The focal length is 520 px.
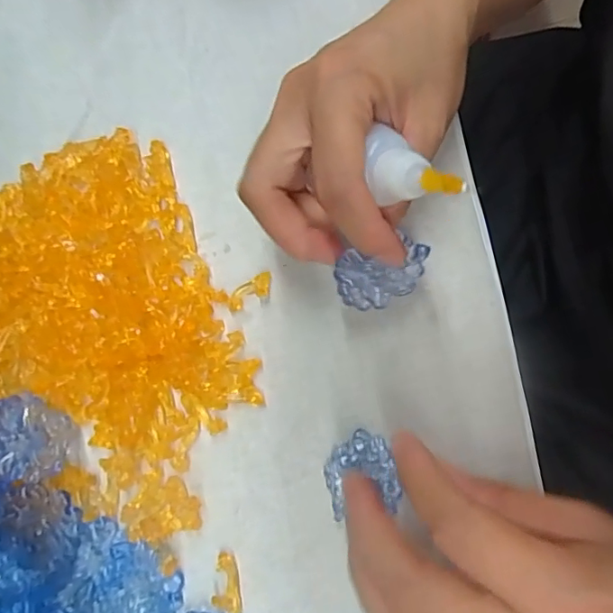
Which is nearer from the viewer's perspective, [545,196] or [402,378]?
[402,378]

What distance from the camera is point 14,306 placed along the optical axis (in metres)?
0.23

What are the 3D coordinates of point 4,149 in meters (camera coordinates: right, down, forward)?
(-0.145, -0.075, 0.270)

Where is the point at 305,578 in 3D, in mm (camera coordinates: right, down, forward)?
(0, 111, 206)

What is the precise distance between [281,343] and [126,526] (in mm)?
99

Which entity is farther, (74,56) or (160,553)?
(74,56)

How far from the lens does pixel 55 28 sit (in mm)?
278

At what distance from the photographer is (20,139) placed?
0.889ft

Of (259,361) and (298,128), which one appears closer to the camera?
(298,128)

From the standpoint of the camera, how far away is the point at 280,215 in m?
0.19

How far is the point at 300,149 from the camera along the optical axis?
191mm

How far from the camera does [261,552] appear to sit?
211 mm

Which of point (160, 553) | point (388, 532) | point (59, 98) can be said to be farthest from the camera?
point (59, 98)

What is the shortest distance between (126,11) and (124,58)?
2.5cm

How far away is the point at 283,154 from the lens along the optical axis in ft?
0.62

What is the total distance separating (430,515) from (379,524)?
0.02 meters

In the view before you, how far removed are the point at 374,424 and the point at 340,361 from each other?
0.102ft

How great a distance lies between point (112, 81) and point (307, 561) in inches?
9.46

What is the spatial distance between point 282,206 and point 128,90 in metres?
0.13

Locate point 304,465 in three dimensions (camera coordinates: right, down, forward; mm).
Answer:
(0, 68, 218)

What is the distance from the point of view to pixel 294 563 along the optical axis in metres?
0.21

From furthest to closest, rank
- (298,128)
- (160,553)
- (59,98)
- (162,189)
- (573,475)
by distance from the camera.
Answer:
(573,475)
(59,98)
(162,189)
(160,553)
(298,128)

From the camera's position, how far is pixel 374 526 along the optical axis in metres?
0.16
